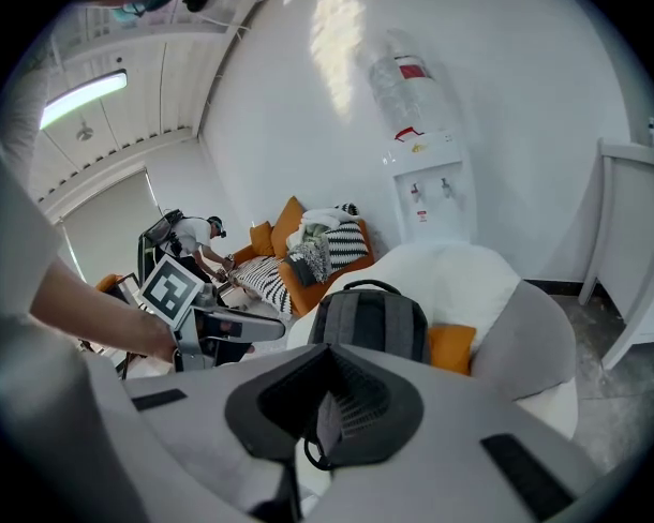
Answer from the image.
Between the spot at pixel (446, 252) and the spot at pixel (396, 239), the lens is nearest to the spot at pixel (446, 252).
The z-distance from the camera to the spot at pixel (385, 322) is thirty-four centimetres.
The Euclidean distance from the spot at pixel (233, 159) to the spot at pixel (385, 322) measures two hundred forty-two centimetres.
